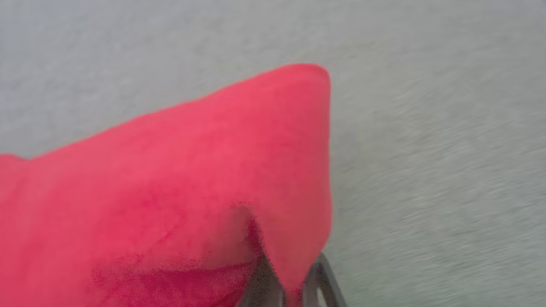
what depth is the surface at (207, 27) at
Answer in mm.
The camera is 245mm from the surface at (207, 27).
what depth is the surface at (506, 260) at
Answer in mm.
The camera is 154mm from the surface at (506, 260).
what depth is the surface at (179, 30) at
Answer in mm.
The camera is 245mm from the surface at (179, 30).
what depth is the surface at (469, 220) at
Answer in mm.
The camera is 166mm from the surface at (469, 220).
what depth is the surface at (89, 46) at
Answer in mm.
The camera is 247mm from the surface at (89, 46).
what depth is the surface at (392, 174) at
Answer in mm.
The camera is 183mm from the surface at (392, 174).
